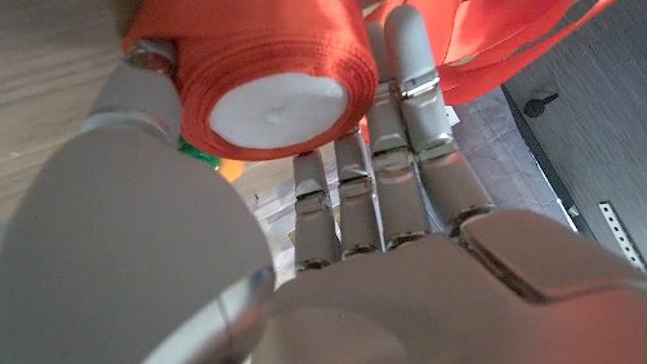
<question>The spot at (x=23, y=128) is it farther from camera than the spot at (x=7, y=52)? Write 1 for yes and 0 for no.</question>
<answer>1</answer>
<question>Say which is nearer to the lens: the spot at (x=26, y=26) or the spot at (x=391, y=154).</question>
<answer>the spot at (x=26, y=26)</answer>
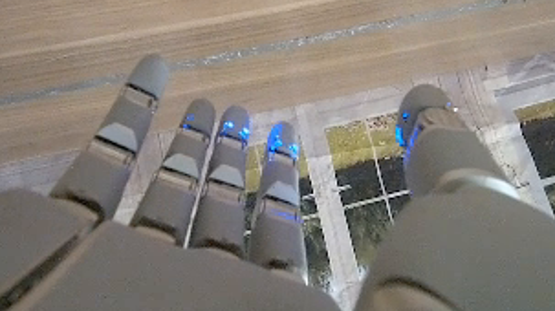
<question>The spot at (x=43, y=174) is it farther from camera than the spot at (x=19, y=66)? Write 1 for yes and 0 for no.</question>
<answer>1</answer>
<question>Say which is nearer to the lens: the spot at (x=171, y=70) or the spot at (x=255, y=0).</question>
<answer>the spot at (x=255, y=0)</answer>
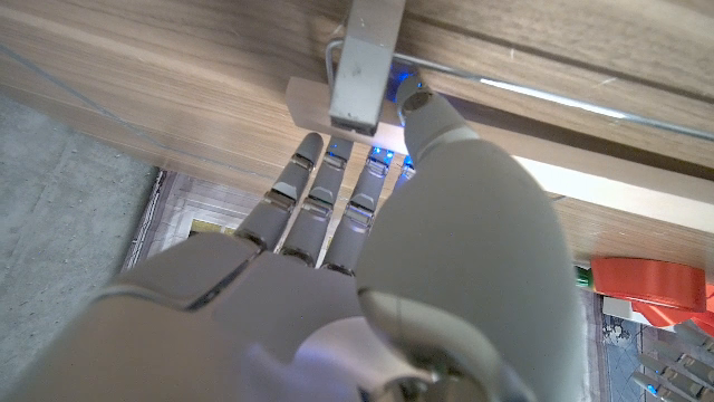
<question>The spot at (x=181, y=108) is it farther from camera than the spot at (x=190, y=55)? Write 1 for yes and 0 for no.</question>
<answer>1</answer>
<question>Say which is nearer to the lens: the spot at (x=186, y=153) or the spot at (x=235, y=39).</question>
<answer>the spot at (x=235, y=39)</answer>
